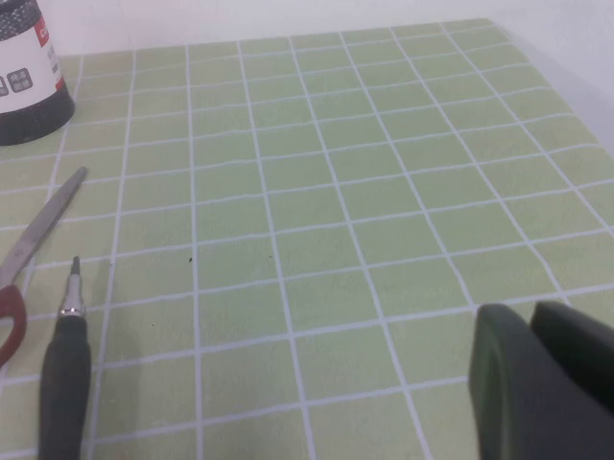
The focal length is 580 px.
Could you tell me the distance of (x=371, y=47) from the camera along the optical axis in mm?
553

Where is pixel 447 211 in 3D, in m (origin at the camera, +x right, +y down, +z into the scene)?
(0.092, -0.020, 0.378)

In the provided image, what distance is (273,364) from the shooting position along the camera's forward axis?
0.973 ft

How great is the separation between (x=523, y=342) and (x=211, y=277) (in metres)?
0.263

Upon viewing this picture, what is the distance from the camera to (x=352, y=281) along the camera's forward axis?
0.337 m

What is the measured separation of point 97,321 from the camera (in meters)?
0.323

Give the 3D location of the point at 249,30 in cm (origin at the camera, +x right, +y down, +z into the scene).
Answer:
(-5.4, -20.8, 57.3)

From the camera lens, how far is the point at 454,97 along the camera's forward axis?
48.1 cm

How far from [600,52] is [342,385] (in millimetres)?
517

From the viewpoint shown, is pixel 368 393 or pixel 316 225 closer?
pixel 368 393

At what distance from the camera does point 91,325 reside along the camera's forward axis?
32.1 cm

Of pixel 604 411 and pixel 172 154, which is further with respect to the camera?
pixel 172 154

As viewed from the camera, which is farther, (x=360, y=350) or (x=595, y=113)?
(x=595, y=113)

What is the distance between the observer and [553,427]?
0.072 m

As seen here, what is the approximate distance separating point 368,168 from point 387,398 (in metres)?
0.188

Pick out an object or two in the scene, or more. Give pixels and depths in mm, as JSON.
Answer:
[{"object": "screwdriver", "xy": [66, 373], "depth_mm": 294}]

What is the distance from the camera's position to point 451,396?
280 millimetres

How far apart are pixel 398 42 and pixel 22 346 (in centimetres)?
42.1
